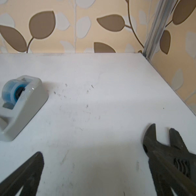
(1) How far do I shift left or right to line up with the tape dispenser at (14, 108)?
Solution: Left: 5.7 inches.
